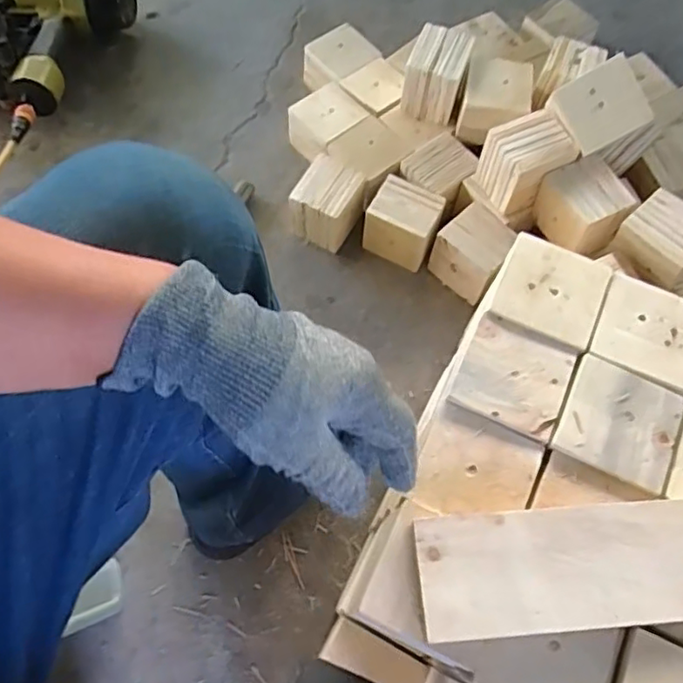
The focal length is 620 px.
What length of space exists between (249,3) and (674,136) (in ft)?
2.606

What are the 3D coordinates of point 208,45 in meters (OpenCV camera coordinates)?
(-0.235, -0.524, 1.099)

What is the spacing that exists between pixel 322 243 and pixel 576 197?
1.150ft

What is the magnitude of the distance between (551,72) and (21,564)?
0.874 m

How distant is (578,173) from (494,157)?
0.111 m

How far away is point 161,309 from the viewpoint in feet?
0.918

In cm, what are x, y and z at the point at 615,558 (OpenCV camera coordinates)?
(20.1, 16.0, 45.6)

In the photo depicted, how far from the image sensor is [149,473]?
406 millimetres

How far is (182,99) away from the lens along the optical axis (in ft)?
3.418

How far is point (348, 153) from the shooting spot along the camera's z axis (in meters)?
0.904

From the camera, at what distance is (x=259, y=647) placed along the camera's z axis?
0.697 m

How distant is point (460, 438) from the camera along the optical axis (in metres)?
0.508

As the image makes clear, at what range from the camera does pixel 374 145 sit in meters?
0.918

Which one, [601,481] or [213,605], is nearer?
[601,481]

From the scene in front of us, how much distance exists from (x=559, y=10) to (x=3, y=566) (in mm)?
1156

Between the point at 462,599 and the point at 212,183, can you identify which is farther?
the point at 462,599

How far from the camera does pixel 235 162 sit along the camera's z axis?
100.6cm

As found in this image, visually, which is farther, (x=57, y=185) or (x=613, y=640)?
(x=613, y=640)

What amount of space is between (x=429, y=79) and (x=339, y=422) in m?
0.711

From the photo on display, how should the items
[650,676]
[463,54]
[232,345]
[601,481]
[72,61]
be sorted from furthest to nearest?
[72,61]
[463,54]
[601,481]
[650,676]
[232,345]

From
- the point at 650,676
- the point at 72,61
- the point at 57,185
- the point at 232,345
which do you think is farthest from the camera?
the point at 72,61

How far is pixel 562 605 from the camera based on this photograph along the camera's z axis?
439mm

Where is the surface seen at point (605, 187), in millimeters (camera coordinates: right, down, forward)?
(334, -195, 786)
